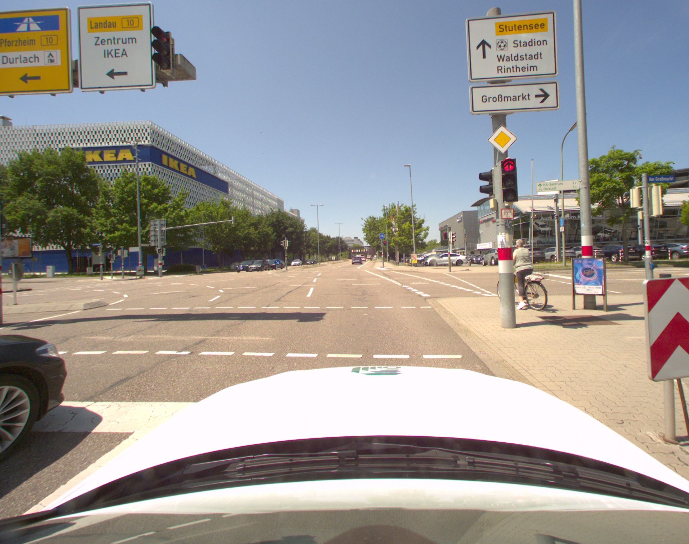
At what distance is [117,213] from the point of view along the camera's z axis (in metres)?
45.2

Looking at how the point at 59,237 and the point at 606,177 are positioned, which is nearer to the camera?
the point at 606,177

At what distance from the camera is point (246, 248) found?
2587 inches

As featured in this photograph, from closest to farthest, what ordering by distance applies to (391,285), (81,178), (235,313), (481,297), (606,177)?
(235,313) < (481,297) < (391,285) < (606,177) < (81,178)

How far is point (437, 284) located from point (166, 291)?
41.3ft

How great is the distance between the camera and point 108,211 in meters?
45.9

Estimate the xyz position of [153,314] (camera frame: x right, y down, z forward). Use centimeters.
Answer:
(-497, 109, 865)

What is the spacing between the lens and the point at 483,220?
189 ft

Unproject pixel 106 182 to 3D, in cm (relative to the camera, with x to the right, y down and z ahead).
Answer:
(-3952, -1508, 5413)

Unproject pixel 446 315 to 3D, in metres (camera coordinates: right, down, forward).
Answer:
(2.46, 1.02, 7.09)

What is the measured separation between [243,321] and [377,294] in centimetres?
535

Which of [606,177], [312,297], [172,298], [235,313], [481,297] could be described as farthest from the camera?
[606,177]

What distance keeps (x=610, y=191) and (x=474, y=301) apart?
16482 mm

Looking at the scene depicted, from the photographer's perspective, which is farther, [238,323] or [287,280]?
[287,280]

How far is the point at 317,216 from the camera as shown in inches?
2032

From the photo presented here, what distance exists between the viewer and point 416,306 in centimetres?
839

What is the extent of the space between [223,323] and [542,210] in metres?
43.4

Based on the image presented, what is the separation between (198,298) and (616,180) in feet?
77.3

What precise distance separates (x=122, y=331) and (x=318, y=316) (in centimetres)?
397

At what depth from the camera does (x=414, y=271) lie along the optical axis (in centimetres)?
2430

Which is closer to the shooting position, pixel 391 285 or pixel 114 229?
pixel 391 285

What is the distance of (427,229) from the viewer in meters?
31.8

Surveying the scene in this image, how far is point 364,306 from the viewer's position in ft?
28.6
